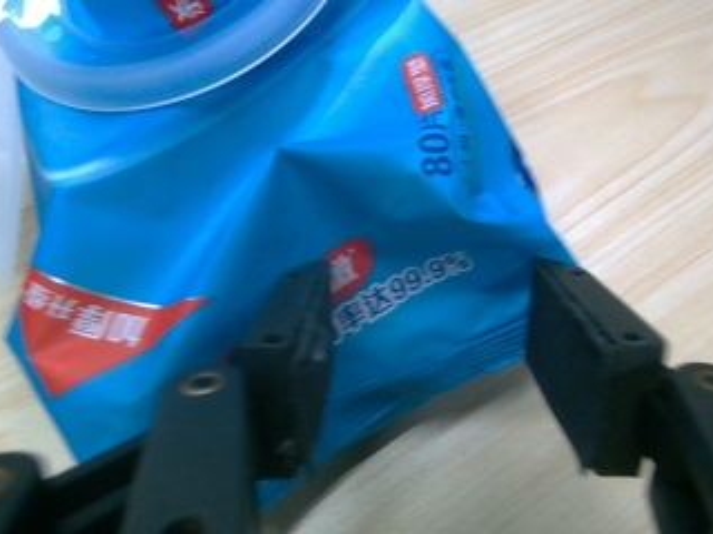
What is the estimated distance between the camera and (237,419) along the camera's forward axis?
6.2cm

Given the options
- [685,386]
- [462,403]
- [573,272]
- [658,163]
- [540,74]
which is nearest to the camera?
[685,386]

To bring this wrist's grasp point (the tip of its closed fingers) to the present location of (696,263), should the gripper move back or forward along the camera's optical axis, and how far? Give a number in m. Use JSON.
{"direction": "forward", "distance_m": 0.033}

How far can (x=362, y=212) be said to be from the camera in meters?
0.094

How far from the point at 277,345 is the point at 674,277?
13.3 cm

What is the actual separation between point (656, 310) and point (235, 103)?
13.0 cm

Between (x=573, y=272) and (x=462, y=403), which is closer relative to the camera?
(x=573, y=272)

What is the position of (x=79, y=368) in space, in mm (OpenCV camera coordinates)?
(-52, 19, 94)

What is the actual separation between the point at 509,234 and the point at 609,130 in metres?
0.110

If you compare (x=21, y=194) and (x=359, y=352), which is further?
(x=21, y=194)

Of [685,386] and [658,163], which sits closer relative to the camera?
[685,386]

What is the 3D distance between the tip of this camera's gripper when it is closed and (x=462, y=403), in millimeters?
39

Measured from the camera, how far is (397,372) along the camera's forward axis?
0.334 feet

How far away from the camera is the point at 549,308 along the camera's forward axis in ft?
0.286

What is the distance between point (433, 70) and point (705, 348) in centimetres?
11.3

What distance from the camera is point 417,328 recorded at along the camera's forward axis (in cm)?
10.0

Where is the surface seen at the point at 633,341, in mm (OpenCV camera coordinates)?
(40, 11, 67)

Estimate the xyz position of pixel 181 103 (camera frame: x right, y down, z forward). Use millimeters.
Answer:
(-36, -34, 102)

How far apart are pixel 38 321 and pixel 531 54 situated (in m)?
0.192

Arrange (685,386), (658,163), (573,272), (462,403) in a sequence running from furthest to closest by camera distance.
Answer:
1. (658,163)
2. (462,403)
3. (573,272)
4. (685,386)

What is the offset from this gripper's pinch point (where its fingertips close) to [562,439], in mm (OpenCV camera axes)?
(39, 39, 13)

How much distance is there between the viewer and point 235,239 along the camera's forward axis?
0.092 m

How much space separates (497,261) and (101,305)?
79mm

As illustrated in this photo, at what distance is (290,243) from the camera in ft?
0.315

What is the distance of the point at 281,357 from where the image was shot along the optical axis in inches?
2.80

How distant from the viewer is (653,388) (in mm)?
68

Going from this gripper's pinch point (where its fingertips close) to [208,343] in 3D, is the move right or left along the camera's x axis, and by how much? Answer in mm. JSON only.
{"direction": "left", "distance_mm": 45}
